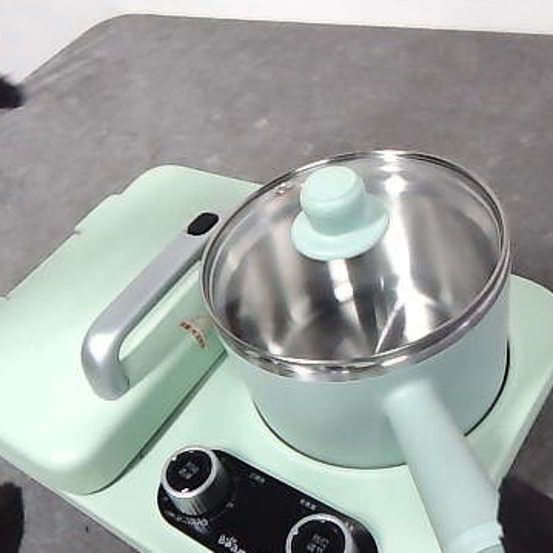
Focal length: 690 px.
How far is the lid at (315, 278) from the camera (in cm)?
34.3
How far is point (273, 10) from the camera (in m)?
0.89
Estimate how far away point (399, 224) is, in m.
0.36
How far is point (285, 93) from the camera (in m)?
0.77
